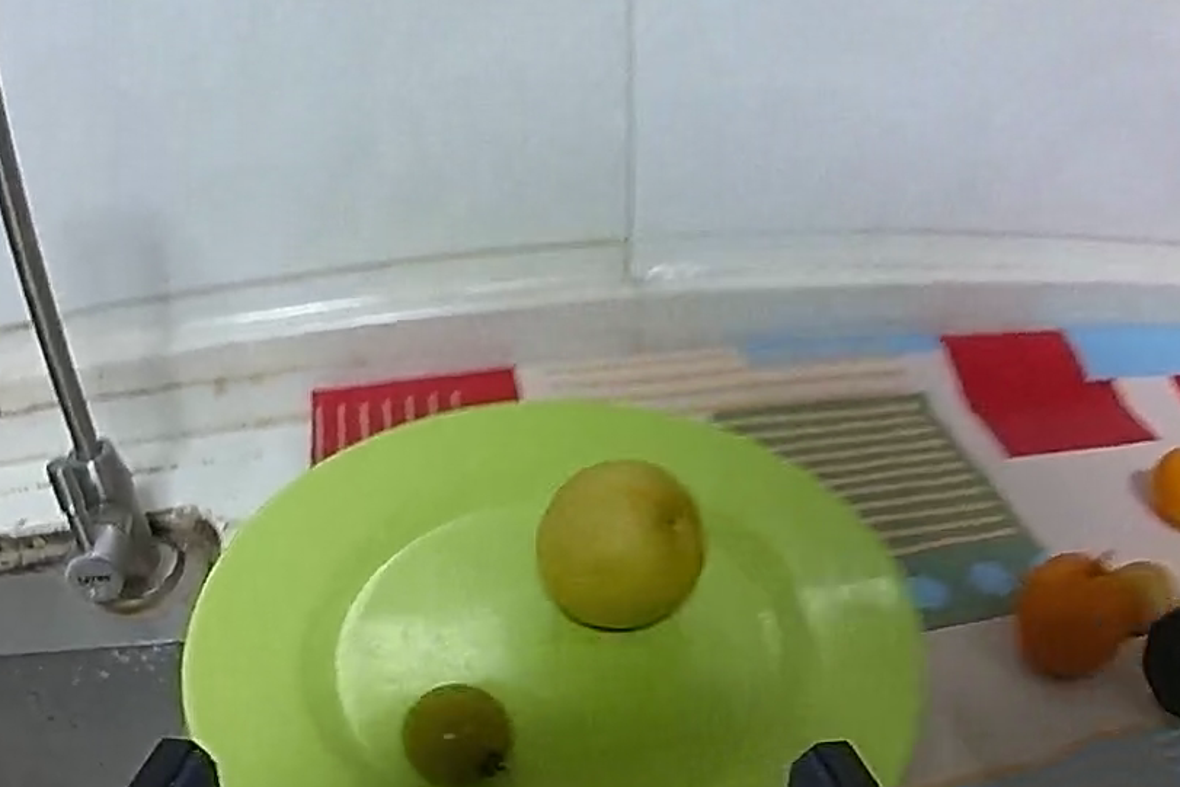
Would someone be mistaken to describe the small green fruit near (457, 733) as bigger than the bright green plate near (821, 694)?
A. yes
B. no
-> A
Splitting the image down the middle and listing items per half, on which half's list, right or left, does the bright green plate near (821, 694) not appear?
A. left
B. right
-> A
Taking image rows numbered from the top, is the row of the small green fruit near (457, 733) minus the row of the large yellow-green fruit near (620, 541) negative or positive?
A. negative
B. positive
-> B
